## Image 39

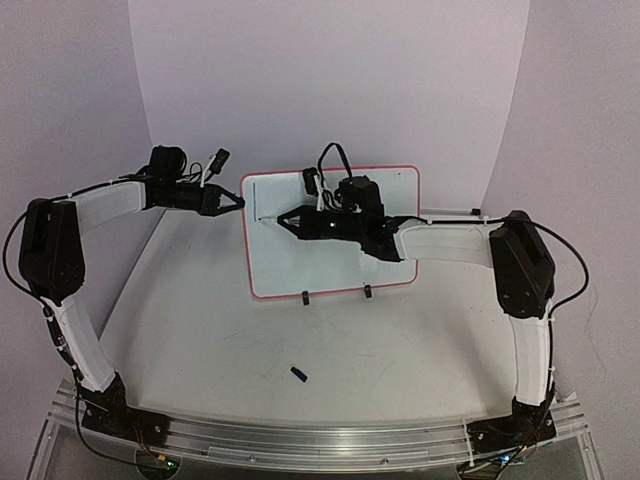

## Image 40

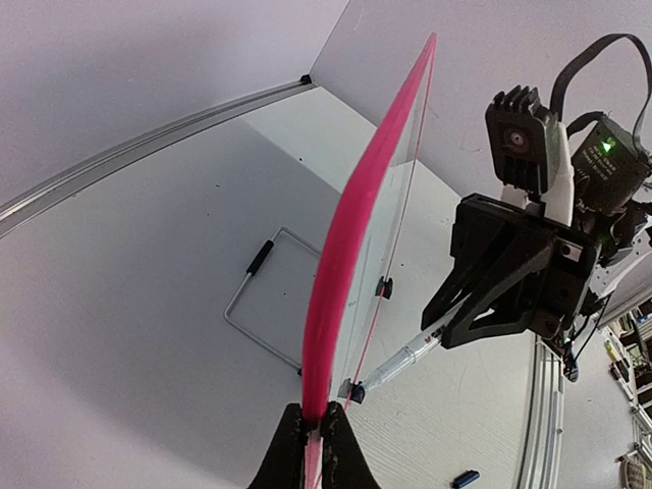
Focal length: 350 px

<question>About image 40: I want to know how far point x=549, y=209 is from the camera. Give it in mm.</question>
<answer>179 mm</answer>
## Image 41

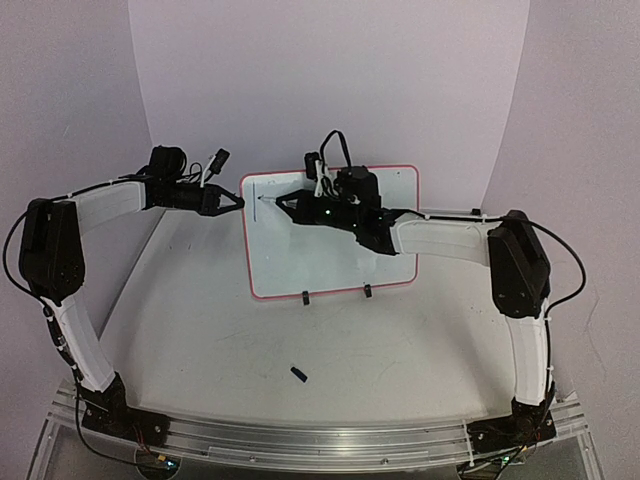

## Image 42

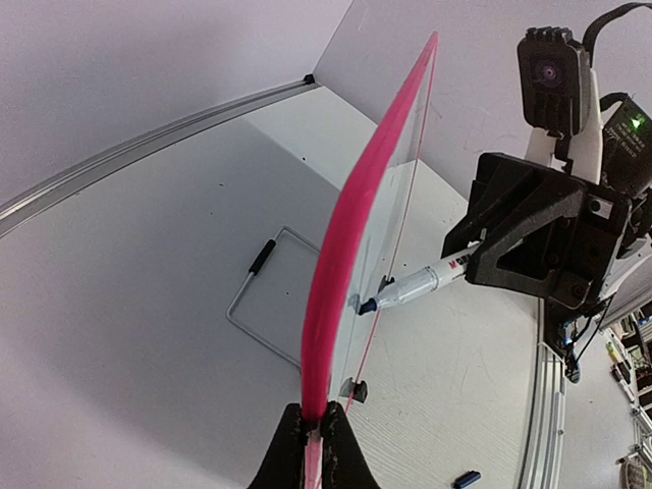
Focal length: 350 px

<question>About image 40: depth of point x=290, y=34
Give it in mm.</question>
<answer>619 mm</answer>
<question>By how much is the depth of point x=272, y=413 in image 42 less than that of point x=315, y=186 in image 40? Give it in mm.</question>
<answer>241 mm</answer>
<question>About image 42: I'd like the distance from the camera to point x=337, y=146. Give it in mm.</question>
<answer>649 mm</answer>
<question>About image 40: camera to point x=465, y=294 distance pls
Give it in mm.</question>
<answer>172 mm</answer>
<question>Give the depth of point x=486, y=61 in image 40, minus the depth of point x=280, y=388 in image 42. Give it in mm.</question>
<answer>293 mm</answer>
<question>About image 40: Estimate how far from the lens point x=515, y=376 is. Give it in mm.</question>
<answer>490 mm</answer>
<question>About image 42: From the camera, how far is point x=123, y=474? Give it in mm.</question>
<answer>211 mm</answer>
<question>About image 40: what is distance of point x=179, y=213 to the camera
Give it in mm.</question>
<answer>400 mm</answer>
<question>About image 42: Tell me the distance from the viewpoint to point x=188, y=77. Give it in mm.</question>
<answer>469 mm</answer>
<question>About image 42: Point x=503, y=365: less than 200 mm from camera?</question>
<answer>no</answer>
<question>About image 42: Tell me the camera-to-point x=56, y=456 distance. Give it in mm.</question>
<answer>190 mm</answer>
